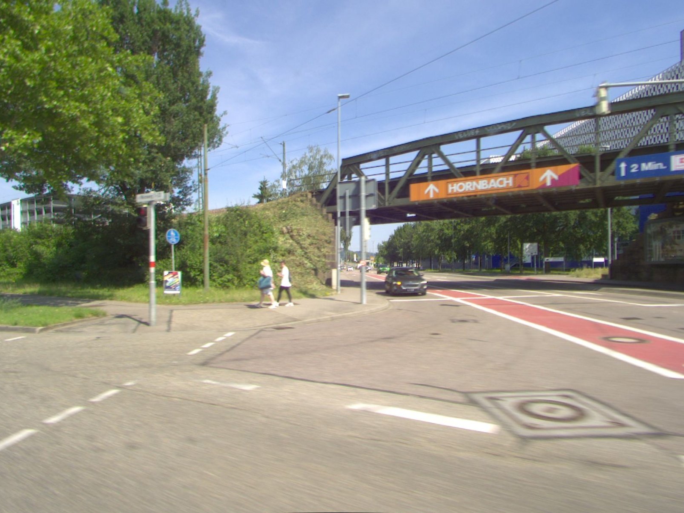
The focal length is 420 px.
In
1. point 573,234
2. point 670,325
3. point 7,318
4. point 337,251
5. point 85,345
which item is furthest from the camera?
point 573,234

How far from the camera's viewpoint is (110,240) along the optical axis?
89.4 feet

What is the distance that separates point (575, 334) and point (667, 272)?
24824 millimetres

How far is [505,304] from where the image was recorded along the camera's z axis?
1565 cm

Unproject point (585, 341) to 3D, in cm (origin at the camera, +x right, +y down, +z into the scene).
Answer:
(472, 158, 819)

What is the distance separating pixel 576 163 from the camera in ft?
69.7

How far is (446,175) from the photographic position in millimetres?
25730

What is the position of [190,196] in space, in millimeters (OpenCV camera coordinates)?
(-10132, -3846, 27856)

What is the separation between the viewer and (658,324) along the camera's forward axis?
33.8 ft

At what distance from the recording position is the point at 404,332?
967cm

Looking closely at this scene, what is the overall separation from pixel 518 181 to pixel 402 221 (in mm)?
14491

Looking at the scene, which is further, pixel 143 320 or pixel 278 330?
pixel 143 320

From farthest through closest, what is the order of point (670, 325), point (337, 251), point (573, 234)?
point (573, 234) > point (337, 251) > point (670, 325)

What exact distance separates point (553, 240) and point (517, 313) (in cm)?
4437

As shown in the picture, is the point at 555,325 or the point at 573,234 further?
the point at 573,234

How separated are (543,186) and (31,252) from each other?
3887 cm

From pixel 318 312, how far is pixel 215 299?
541 centimetres

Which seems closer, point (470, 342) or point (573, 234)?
point (470, 342)

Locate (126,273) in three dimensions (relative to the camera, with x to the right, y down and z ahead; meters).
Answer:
(-14.04, 1.06, 27.01)

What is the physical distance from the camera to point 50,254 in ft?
119

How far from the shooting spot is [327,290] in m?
19.9

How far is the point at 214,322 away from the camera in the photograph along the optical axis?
1128 centimetres

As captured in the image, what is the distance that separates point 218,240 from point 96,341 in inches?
624
